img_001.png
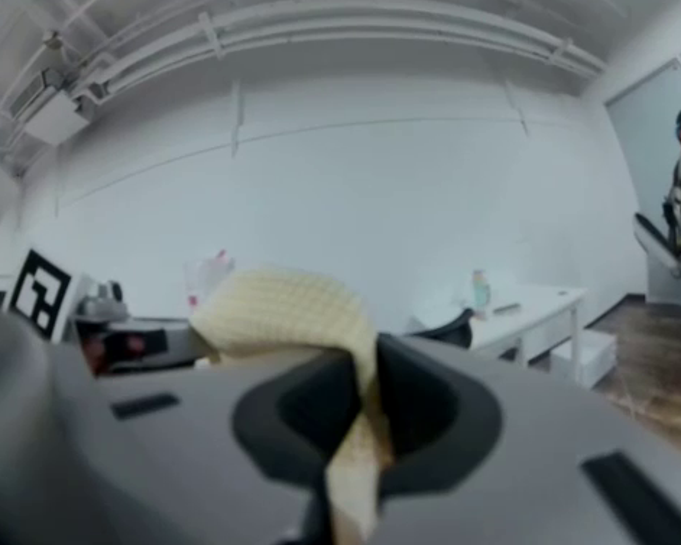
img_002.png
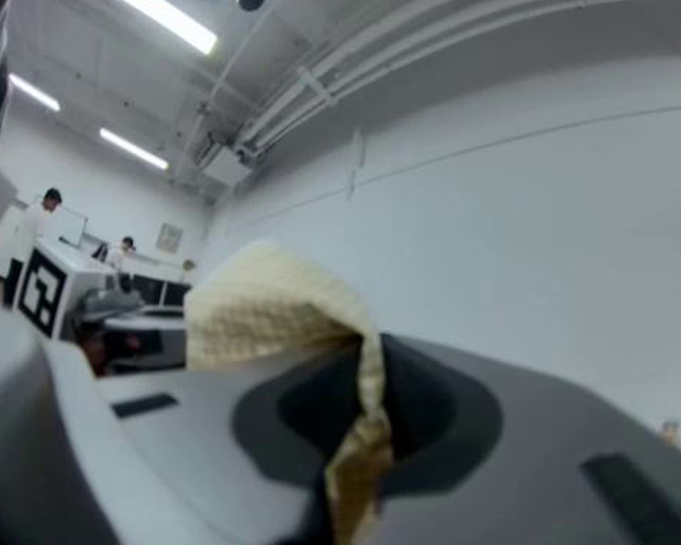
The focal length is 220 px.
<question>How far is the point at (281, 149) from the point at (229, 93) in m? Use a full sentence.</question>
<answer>Between the point at (281, 149) and the point at (229, 93), the distance is 0.97 meters.</answer>
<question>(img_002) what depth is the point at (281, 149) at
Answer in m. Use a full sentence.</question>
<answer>The estimated depth of the point at (281, 149) from the camera is 2.60 meters.</answer>
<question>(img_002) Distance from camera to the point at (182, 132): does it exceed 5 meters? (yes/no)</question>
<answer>No.</answer>
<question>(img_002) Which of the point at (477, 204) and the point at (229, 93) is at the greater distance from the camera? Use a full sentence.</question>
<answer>Of the point at (477, 204) and the point at (229, 93), the one with the larger depth is the point at (229, 93).</answer>
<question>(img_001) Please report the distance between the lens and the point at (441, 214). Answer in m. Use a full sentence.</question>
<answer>The point at (441, 214) has a depth from the camera of 1.33 meters.</answer>
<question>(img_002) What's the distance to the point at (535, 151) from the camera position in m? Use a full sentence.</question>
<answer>The camera's distance to the point at (535, 151) comes out to 0.62 meters.</answer>
